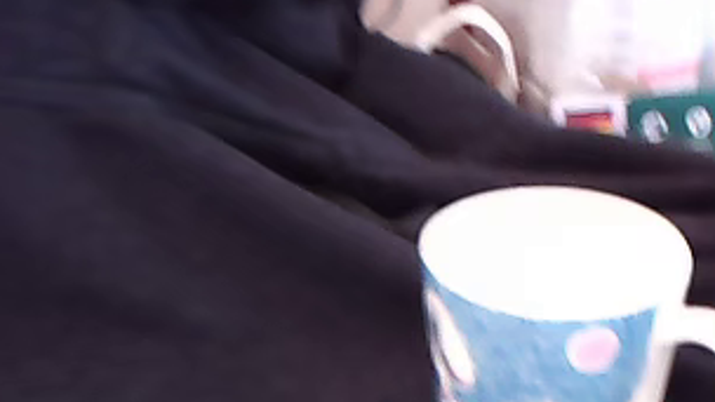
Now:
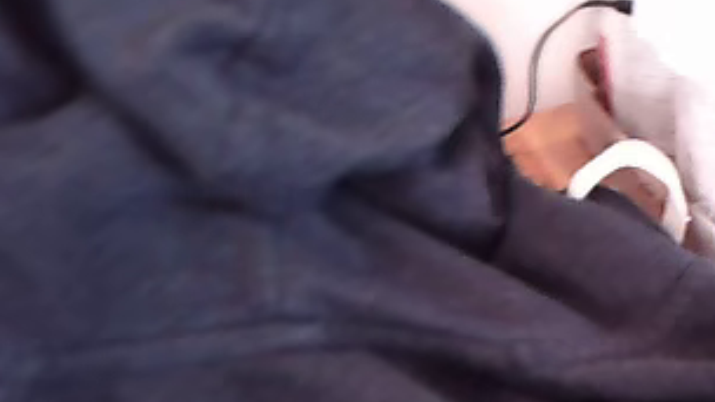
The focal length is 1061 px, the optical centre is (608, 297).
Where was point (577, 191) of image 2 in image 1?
[420, 46]
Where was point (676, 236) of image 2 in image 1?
[507, 99]
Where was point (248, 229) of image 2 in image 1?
[109, 1]
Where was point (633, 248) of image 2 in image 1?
[462, 89]
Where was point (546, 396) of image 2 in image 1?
[366, 195]
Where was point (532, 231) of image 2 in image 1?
[375, 74]
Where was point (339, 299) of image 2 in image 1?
[185, 78]
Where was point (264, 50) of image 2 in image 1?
out of view
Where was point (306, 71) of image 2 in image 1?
out of view
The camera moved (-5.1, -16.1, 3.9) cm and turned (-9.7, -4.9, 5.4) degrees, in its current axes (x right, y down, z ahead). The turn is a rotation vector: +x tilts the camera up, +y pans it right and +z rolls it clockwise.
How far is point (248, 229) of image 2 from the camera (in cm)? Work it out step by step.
Match in image 1: (109, 1)
Lens distortion: small
Without the rotation = (109, 1) rotated by (9.7, 4.9, -5.4) degrees = (156, -142)
Shift in y = -142 - 229 = -371 px
Pixels from centre = -142 - 297 = -439 px
Depth = (focal length * move down - pixels from centre * move ahead) / shift = (1061 * (-16.1) - (-439) * 3.9) / (-371) = (-17082.1 - (-1712.1)) / (-371) = -15370 / (-371) = 41.4 cm
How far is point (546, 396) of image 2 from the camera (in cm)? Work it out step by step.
Match in image 1: (366, 195)
Lens distortion: small
Without the rotation = (366, 195) rotated by (9.7, 4.9, -5.4) degrees = (437, 32)
Shift in y = 32 - 396 = -364 px
Pixels from centre = 32 - 297 = -265 px
Depth = (focal length * move down - pixels from centre * move ahead) / shift = (1061 * (-16.1) - (-265) * 3.9) / (-364) = (-17082.1 - (-1033.5)) / (-364) = -16048.6 / (-364) = 44.1 cm
